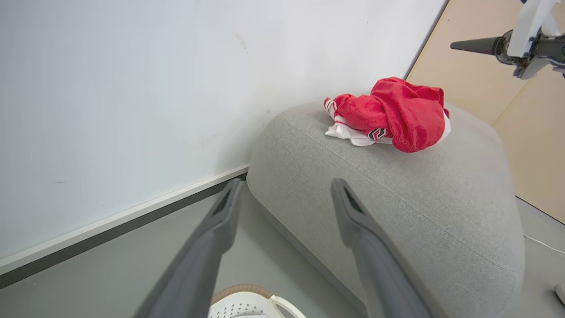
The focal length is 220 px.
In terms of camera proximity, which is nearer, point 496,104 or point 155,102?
point 155,102

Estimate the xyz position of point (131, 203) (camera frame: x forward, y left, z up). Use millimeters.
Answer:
(474, 339, -77)

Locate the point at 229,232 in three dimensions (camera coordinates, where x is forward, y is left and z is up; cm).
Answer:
(8.4, 2.1, -2.5)

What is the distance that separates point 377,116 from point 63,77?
1.575 feet

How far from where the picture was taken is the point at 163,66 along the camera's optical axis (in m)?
0.362

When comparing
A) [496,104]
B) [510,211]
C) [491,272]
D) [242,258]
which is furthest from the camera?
[496,104]

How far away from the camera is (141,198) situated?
0.485 meters

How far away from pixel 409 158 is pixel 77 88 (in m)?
0.558

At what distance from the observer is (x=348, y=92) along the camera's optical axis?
0.951 metres

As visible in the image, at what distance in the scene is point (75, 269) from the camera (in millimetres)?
412

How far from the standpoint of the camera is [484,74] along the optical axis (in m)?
1.192

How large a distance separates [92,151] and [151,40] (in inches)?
8.35

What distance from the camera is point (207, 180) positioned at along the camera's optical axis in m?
0.611

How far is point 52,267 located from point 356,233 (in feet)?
2.008

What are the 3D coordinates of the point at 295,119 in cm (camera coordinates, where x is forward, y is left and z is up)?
(46.8, -2.8, 10.7)

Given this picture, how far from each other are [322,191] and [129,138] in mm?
374

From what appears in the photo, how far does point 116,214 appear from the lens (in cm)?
45.9

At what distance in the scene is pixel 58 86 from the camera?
0.277 metres

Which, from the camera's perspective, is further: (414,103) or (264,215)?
(264,215)

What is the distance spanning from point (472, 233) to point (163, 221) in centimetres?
64.3

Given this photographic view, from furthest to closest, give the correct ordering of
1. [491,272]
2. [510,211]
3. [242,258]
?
[242,258], [510,211], [491,272]

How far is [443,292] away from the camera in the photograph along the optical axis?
318 mm
